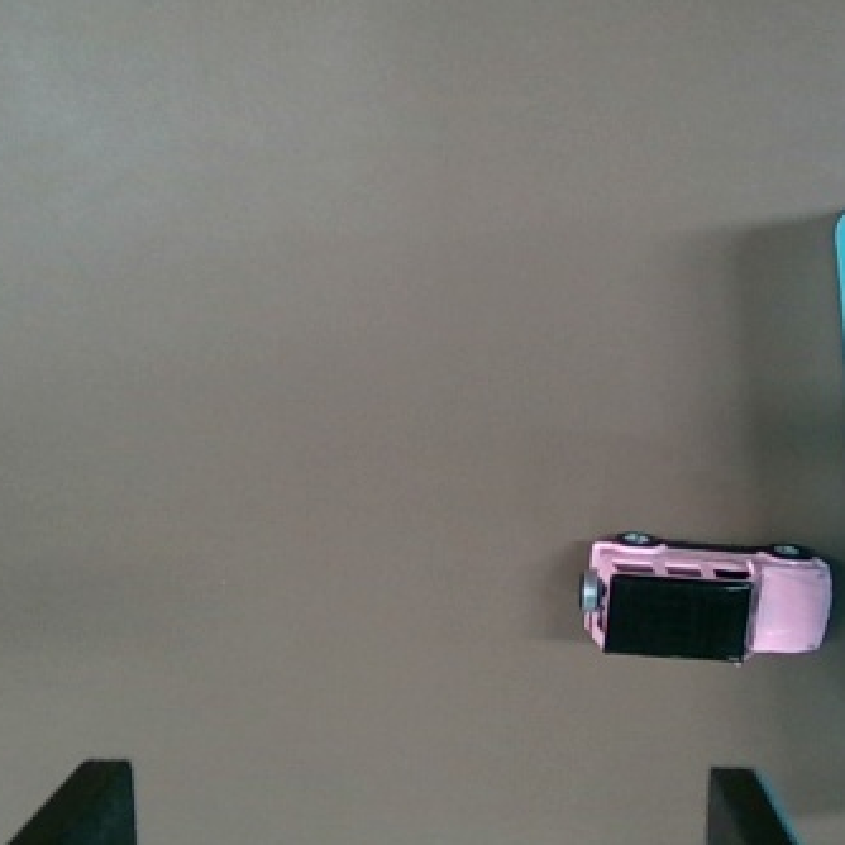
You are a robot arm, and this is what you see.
Measured along the approach axis, the fingertips are short of the pink jeep toy by 312 millimeters.
With respect to the gripper tips, the lateral displacement of the pink jeep toy is 95 millimeters right.
